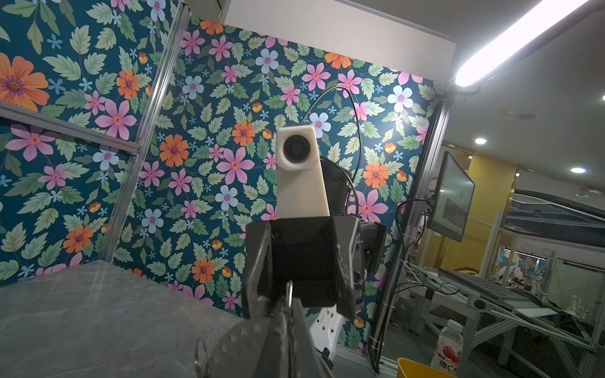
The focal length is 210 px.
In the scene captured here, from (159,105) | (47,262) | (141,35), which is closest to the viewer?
(47,262)

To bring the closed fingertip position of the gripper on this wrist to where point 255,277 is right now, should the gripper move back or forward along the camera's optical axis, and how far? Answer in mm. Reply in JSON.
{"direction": "forward", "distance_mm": 38}

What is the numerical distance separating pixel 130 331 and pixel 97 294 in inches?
6.94

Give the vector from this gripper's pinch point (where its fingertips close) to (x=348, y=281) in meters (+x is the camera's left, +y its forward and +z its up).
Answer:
(-0.032, 0.018, 0.006)

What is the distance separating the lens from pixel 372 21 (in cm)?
84.4

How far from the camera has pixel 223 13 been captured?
0.856m

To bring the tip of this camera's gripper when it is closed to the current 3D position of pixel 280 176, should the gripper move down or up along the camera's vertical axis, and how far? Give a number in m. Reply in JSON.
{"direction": "up", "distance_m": 0.063}

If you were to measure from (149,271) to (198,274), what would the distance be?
192 millimetres

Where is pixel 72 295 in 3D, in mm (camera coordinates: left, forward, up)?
(576, 558, -258)

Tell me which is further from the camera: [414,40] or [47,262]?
[414,40]

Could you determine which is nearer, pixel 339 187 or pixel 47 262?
pixel 339 187

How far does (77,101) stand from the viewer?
58.2 centimetres

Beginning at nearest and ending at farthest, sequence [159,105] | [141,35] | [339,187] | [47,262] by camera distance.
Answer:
1. [339,187]
2. [47,262]
3. [141,35]
4. [159,105]

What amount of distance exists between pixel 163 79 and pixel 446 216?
1080 mm

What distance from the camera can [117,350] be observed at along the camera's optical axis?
45.6 cm

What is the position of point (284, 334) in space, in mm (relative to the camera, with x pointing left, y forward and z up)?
(2, 71, -45)

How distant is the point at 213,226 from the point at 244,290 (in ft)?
2.376

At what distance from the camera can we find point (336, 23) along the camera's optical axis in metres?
0.842

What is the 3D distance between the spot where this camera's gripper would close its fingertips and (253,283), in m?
0.041

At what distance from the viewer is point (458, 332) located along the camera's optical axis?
0.700m

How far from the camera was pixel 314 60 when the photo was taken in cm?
77.4

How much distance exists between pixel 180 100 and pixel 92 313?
0.684 m

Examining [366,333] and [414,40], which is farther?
[414,40]

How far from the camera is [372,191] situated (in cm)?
74.7

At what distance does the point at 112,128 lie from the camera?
70.0 cm

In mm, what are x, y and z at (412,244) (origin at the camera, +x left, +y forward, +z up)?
(-409, 705, -168)

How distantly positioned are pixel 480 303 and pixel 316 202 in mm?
722
